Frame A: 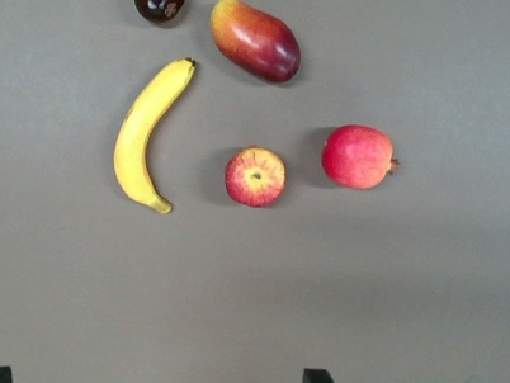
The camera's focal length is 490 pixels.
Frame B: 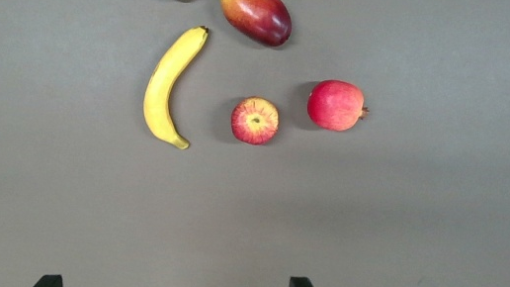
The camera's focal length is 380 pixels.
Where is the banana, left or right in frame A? Left
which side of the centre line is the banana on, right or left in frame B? Left
